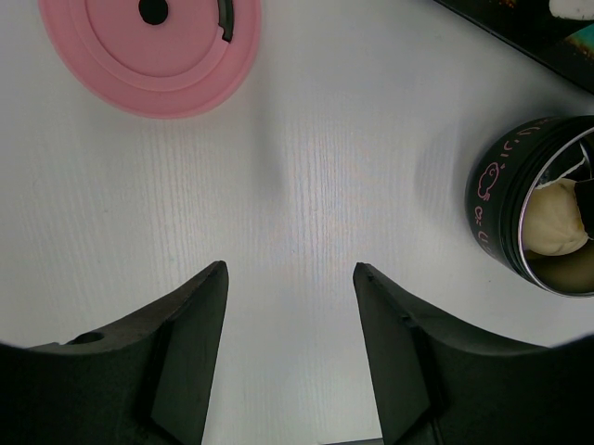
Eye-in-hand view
Q1. From where the camera sits, does the spot at pixel (459, 413) lie nearer than the spot at pixel (411, 425)?
[a] Yes
[b] No
A1. [a] Yes

Q2. For this image, determine the depth of the spot at pixel (391, 336).
[a] 10.0 centimeters
[b] 17.5 centimeters
A2. [a] 10.0 centimeters

Q3. the depth at the spot at pixel (37, 312)?
[a] 26.8 centimeters
[b] 37.8 centimeters
[c] 19.0 centimeters
[d] 13.5 centimeters
A3. [a] 26.8 centimeters

